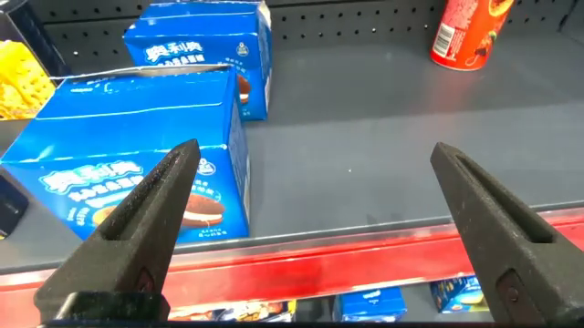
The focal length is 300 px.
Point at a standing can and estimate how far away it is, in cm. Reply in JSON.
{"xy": [465, 32], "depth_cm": 32.2}
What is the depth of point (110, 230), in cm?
7.7
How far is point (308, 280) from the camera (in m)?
0.214
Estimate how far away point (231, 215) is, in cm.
18.4
